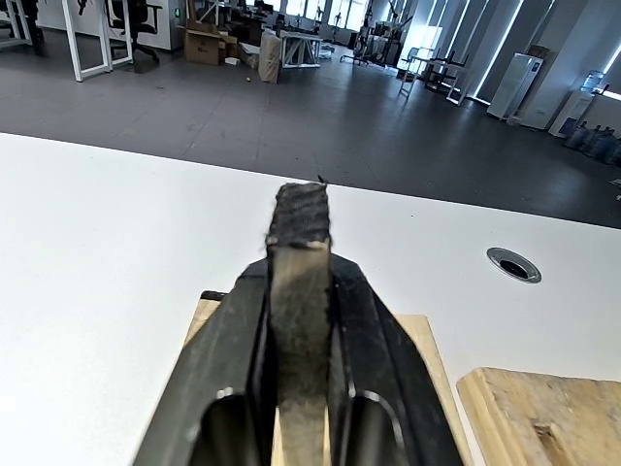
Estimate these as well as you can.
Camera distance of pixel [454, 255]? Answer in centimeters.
Around 32.3 centimeters

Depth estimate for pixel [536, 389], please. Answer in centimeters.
Around 17.5 centimeters

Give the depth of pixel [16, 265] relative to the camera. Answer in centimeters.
Around 19.9 centimeters

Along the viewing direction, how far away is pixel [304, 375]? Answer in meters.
Around 0.068 meters

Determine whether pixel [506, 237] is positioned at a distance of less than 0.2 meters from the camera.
Nope

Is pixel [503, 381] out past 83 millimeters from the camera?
Yep

